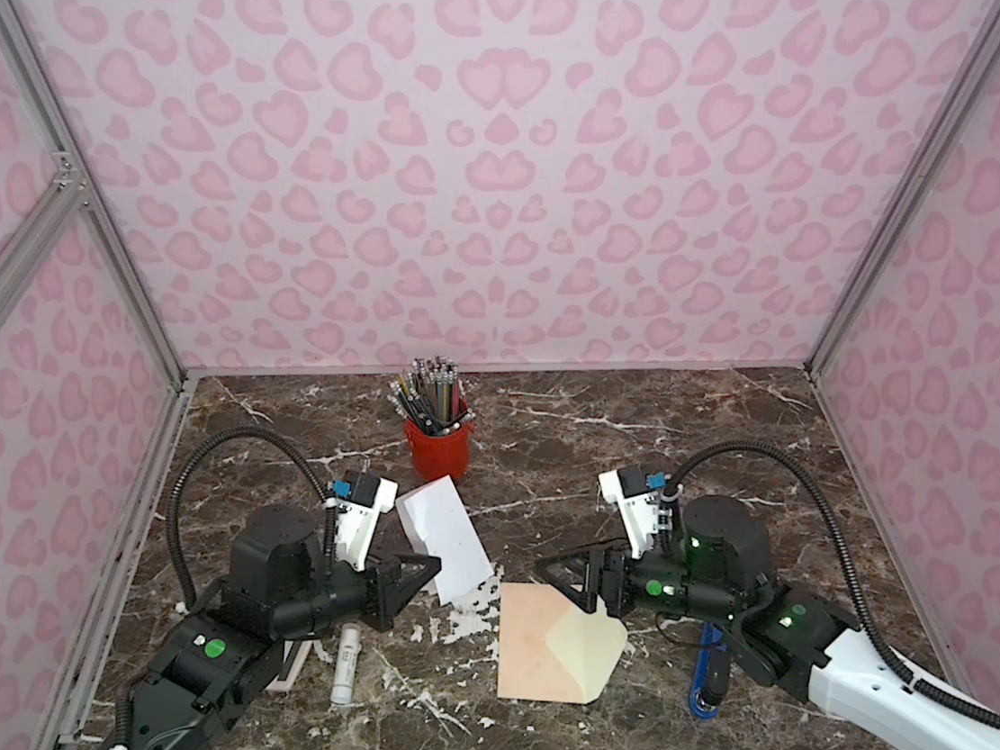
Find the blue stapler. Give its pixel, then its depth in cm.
(697, 678), 86.9 cm
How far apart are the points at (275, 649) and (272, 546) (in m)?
0.086
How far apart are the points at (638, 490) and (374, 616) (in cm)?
28.8
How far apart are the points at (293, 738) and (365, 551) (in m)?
0.351
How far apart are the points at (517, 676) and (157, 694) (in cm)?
49.3
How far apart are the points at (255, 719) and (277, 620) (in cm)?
34.2
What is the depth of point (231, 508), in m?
1.053
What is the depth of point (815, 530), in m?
1.015
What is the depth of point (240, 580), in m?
0.552
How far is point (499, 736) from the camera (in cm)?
83.2
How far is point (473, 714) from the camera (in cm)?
84.6
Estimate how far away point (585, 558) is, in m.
0.661
